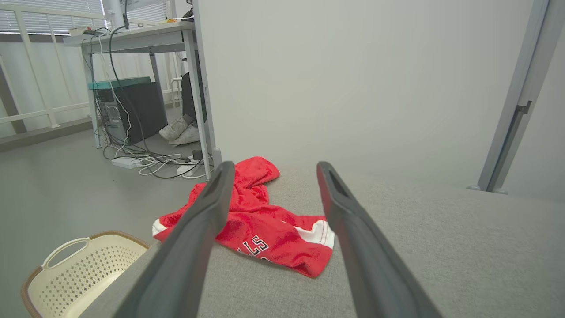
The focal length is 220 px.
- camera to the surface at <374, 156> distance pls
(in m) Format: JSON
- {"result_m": 0.73}
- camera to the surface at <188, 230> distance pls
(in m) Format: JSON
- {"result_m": 0.07}
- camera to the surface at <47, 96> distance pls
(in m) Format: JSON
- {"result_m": 1.98}
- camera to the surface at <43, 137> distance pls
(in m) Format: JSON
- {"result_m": 1.97}
